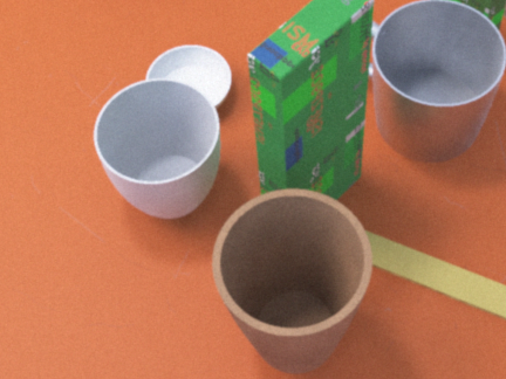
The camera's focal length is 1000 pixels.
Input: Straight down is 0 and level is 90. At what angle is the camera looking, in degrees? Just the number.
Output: 29
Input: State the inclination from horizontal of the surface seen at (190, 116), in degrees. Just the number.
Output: 82
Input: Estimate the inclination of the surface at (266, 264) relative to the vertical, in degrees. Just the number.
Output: 9
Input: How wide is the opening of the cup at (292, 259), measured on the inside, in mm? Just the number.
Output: 68
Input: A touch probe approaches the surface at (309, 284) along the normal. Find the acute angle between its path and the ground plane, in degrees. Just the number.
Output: 10
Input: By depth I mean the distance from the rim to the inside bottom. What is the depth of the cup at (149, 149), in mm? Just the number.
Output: 64
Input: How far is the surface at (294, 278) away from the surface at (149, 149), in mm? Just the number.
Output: 126
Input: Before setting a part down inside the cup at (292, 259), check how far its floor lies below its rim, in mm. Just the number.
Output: 88
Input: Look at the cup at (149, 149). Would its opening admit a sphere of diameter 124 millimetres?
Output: no
